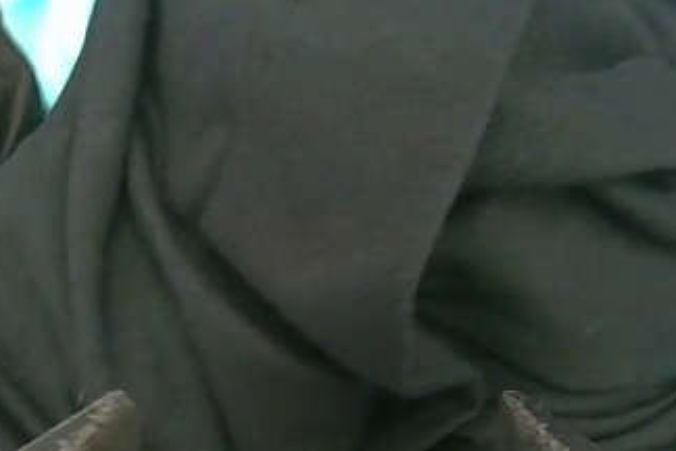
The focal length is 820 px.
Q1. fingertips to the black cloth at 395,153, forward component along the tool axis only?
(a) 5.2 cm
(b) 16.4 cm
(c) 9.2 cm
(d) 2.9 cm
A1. d

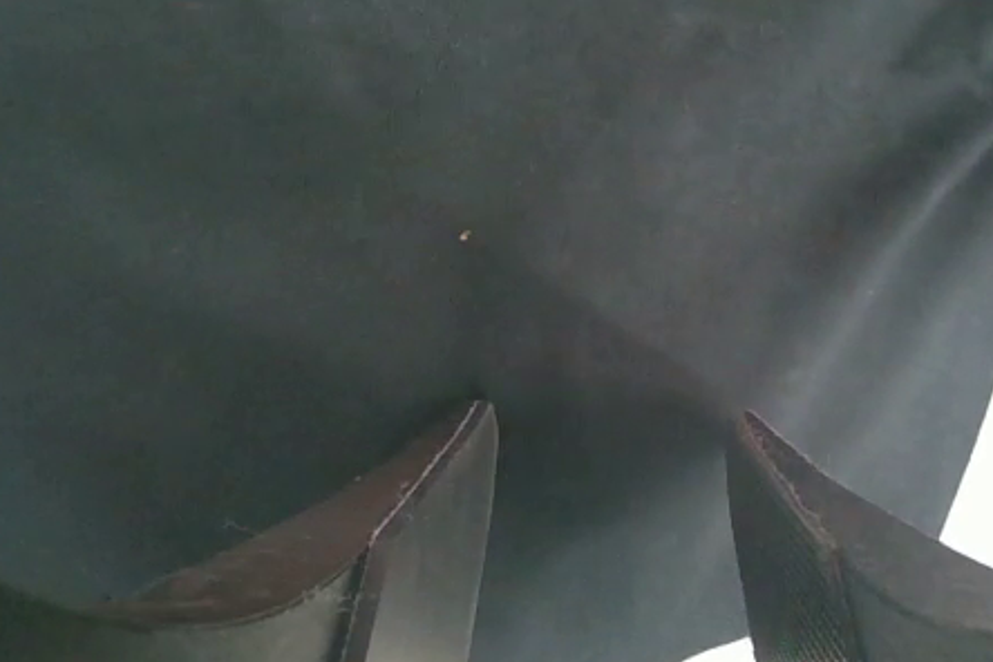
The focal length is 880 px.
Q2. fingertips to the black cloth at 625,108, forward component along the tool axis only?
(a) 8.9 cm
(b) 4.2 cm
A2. b

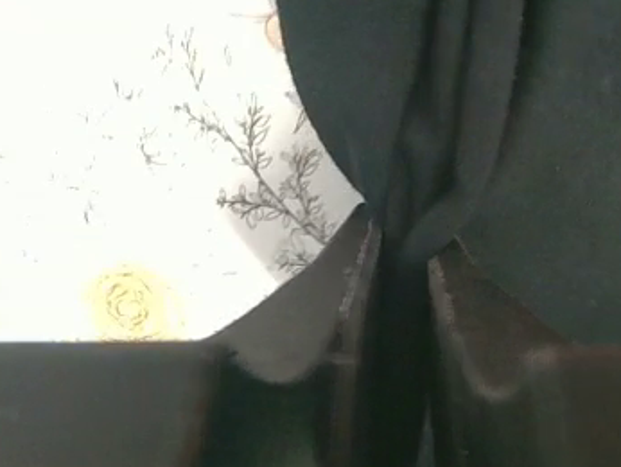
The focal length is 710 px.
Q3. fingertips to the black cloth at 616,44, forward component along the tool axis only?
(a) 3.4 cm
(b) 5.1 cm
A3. b

